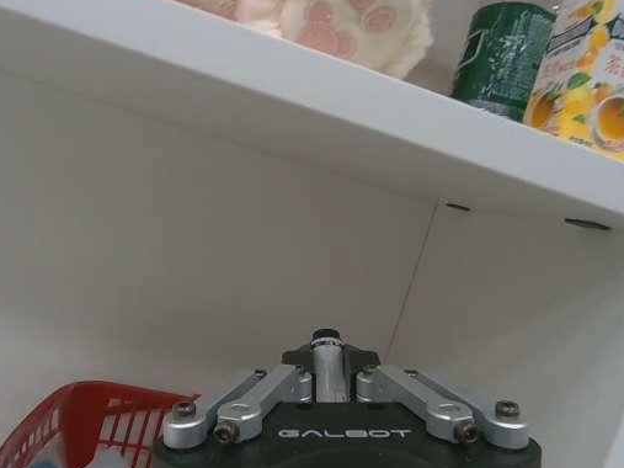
| range pixel (515, 229) to pixel (94, 108) (millimeters) | 312 |
| range pixel (404, 250) to pixel (324, 233) (millimeters) | 72 |
| range pixel (158, 339) to pixel (574, 197) (millimeters) | 326 |
